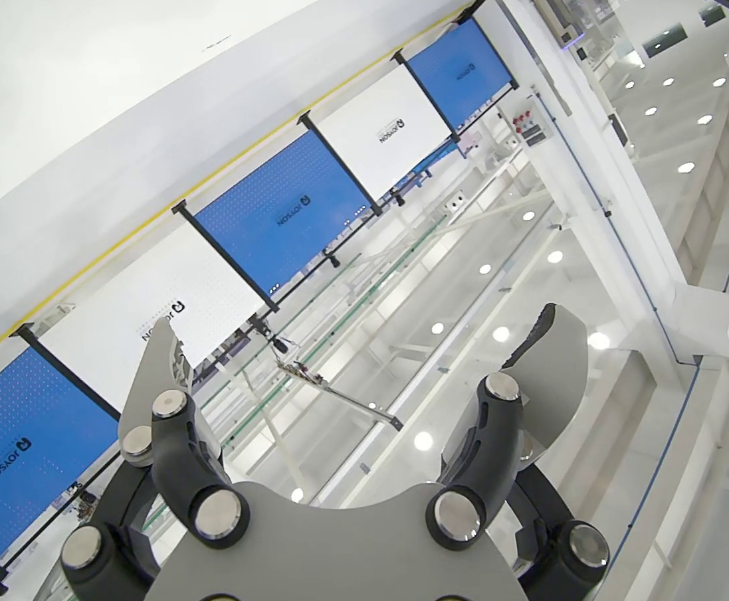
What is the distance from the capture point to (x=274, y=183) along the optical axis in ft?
7.845

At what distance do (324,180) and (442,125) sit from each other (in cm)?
124.2

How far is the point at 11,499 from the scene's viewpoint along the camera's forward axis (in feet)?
6.022

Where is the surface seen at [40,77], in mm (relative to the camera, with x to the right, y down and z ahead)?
(-224, -155, 193)

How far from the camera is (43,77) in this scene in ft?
0.640

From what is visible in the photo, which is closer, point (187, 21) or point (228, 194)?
point (187, 21)

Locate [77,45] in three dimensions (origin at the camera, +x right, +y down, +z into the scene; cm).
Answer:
(-20.0, -17.8, 19.5)

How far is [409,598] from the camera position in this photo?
0.047m

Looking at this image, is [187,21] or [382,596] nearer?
[382,596]

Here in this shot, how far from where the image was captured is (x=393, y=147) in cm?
271.3

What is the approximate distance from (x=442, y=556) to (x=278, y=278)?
8.260 feet

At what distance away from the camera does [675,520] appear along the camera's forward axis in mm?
2590

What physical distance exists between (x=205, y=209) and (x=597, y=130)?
3.539 metres

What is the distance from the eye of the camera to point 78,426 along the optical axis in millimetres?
2007

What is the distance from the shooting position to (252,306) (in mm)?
2457

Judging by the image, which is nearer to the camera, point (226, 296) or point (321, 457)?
point (226, 296)

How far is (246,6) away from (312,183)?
7.530ft

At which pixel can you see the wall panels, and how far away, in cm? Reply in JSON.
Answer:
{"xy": [280, 215], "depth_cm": 242.5}
